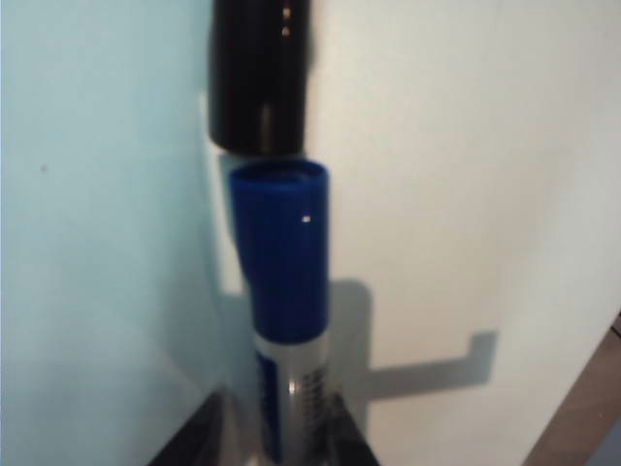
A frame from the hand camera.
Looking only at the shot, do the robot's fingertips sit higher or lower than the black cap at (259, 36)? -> Lower.
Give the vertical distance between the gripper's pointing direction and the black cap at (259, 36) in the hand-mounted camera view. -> 7.3 cm up.
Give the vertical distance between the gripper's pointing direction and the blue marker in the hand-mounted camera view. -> 4.9 cm up.
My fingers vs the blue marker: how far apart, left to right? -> 0.3 cm right.
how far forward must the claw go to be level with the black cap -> 0.9 cm.
